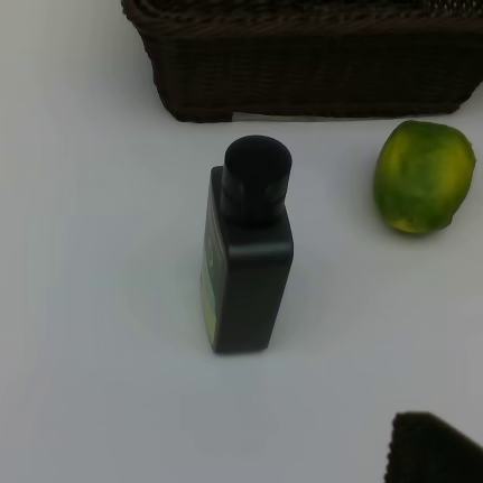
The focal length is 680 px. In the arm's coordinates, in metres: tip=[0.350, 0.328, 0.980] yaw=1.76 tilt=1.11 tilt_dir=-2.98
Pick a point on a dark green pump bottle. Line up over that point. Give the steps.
Dark green pump bottle: at (247, 263)
Where the gripper would land: below the picture
Offset right in the picture ≈ 0.047 m
Offset up in the picture ≈ 0.164 m
Picture right, in the arm's axes = (cos(yaw), sin(yaw)) = (cos(1.76), sin(1.76)) = (-0.188, 0.982)
Picture up, in the arm's axes = (-sin(yaw), cos(yaw)) = (-0.982, -0.188)
Move = offset right * picture right + offset up * picture up = 0.047 * (-0.188, 0.982) + 0.164 * (-0.982, -0.188) = (-0.170, 0.015) m
Goal = tip + move = (0.350, 0.328) + (-0.170, 0.015) = (0.180, 0.343) m
Distance to move = sqrt((-0.170)^2 + 0.015^2) = 0.171 m
Already lined up (within 0.02 m)? 0.171 >= 0.02, so no
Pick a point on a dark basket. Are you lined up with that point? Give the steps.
Dark basket: at (318, 67)
Where the gripper would land: below the picture
Offset right in the picture ≈ 0.116 m
Offset up in the picture ≈ 0.364 m
Picture right, in the arm's axes = (cos(yaw), sin(yaw)) = (cos(1.76), sin(1.76)) = (-0.188, 0.982)
Picture up, in the arm's axes = (-sin(yaw), cos(yaw)) = (-0.982, -0.188)
Move = offset right * picture right + offset up * picture up = 0.116 * (-0.188, 0.982) + 0.364 * (-0.982, -0.188) = (-0.379, 0.045) m
Goal = tip + move = (0.350, 0.328) + (-0.379, 0.045) = (-0.029, 0.373) m
Distance to move = sqrt((-0.379)^2 + 0.045^2) = 0.382 m
Lined up (within 0.02 m)? 0.382 >= 0.02, so no
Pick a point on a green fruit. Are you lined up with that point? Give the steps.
Green fruit: at (424, 177)
Where the gripper would land: below the picture
Offset right in the picture ≈ 0.173 m
Offset up in the picture ≈ 0.268 m
Picture right, in the arm's axes = (cos(yaw), sin(yaw)) = (cos(1.76), sin(1.76)) = (-0.188, 0.982)
Picture up, in the arm's axes = (-sin(yaw), cos(yaw)) = (-0.982, -0.188)
Move = offset right * picture right + offset up * picture up = 0.173 * (-0.188, 0.982) + 0.268 * (-0.982, -0.188) = (-0.296, 0.120) m
Goal = tip + move = (0.350, 0.328) + (-0.296, 0.120) = (0.054, 0.448) m
Distance to move = sqrt((-0.296)^2 + 0.120^2) = 0.319 m
Lined up (within 0.02 m)? 0.319 >= 0.02, so no
